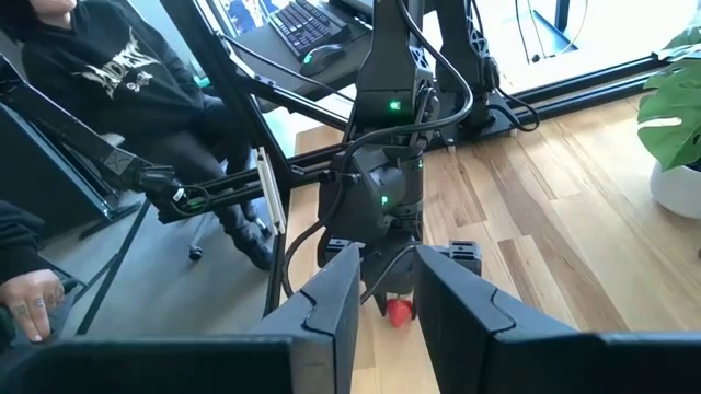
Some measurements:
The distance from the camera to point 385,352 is 41.2 cm.
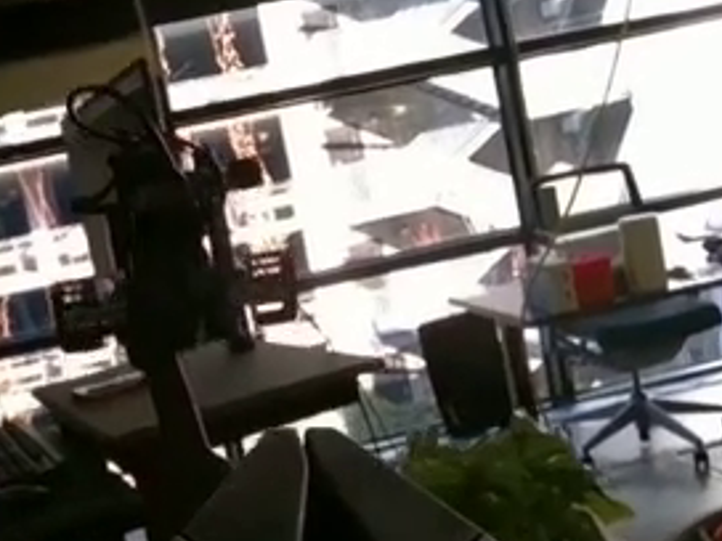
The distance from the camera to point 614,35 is 424.0 cm.
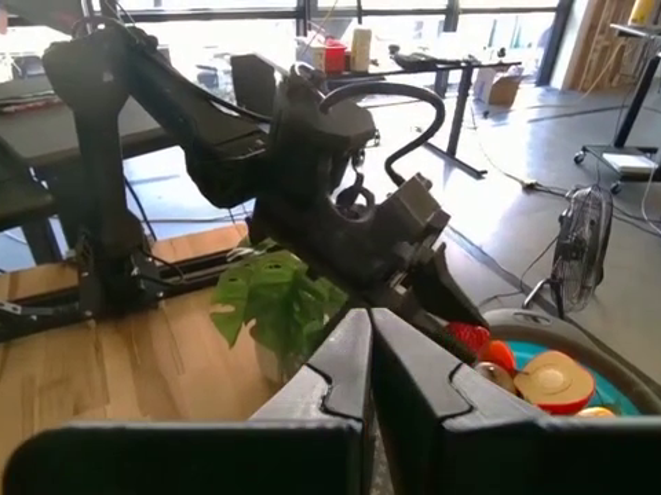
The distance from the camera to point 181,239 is 90.3 cm.
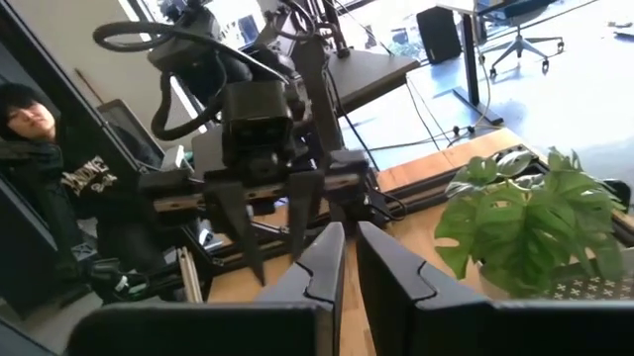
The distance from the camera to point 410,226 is 64.2 cm.
